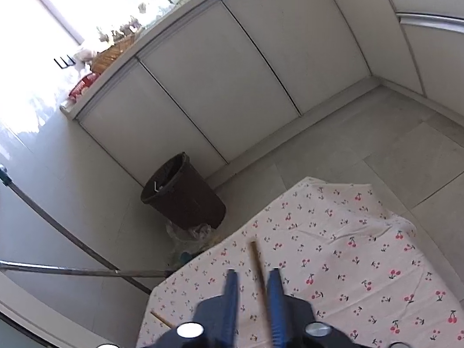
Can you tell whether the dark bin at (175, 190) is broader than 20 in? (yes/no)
No.
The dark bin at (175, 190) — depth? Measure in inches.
37.8 in.
